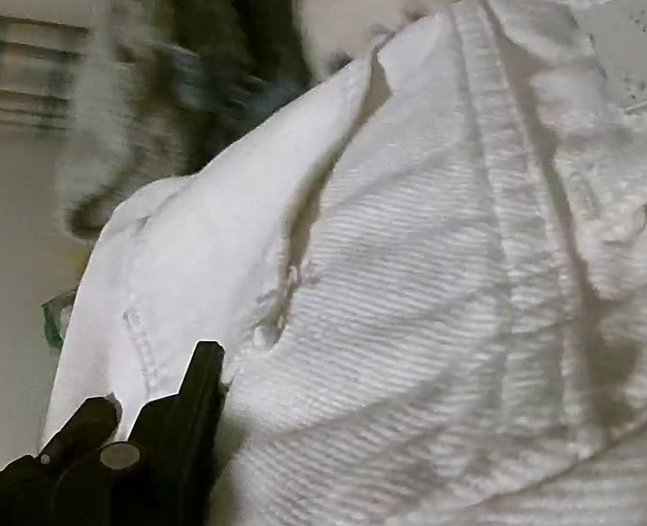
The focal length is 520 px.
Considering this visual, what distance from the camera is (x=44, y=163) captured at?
2.283 metres

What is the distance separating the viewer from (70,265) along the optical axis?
216.0cm

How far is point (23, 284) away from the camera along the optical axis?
198.4cm

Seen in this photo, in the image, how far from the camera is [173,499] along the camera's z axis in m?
0.078

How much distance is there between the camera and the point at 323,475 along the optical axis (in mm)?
80

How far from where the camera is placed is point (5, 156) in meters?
2.155

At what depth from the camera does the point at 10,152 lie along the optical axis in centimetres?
217.9

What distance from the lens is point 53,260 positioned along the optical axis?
2.121 meters
